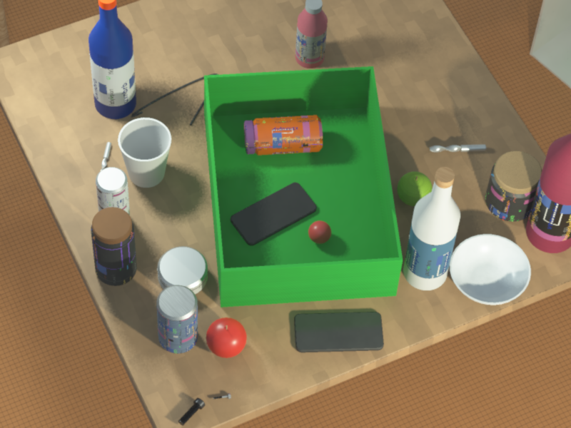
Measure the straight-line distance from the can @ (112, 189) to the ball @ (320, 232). ~0.36 metres.
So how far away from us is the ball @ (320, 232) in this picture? ~3.00 metres.
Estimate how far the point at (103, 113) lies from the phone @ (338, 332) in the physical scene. ~0.61 metres.
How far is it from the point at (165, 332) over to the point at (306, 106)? ~0.55 metres.
